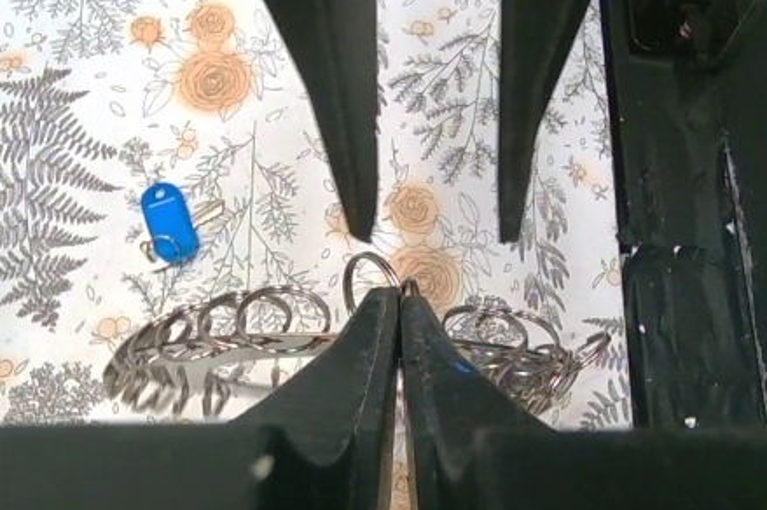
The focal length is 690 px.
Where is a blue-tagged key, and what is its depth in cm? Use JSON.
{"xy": [165, 210], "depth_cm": 36.8}
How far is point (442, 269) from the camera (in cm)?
36.9
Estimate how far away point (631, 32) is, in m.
0.426
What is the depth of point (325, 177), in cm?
38.5
